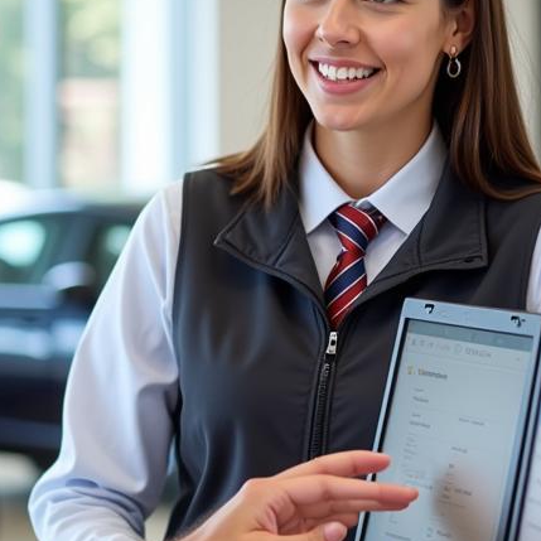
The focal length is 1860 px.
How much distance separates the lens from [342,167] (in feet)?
7.47

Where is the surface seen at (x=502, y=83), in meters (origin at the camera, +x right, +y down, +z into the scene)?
(0.29, -0.23, 2.30)

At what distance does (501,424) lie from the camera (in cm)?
167

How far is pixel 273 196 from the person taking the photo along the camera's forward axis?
88.1 inches

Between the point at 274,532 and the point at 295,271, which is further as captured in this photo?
the point at 295,271

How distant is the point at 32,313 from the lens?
6863 mm

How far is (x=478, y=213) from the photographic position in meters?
2.16

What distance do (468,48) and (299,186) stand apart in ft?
0.90

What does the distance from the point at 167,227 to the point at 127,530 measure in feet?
1.20

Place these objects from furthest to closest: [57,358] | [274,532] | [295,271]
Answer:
[57,358], [295,271], [274,532]

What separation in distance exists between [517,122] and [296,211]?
0.30 metres

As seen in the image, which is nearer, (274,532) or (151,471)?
(274,532)

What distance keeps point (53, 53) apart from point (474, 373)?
788 cm

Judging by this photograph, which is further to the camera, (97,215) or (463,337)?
(97,215)

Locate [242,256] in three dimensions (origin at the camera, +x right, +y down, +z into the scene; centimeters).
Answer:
(-3, -2, 217)

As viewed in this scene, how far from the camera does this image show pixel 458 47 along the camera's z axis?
2.30 meters

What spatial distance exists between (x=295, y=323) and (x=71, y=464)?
1.06 ft

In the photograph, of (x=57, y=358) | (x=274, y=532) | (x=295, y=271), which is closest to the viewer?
(x=274, y=532)

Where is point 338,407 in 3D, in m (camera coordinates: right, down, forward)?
(0.08, 0.15, 2.06)

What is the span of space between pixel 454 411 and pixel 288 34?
69 cm

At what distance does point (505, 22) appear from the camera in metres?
2.32

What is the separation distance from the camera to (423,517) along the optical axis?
175 cm

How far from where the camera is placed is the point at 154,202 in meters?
2.25
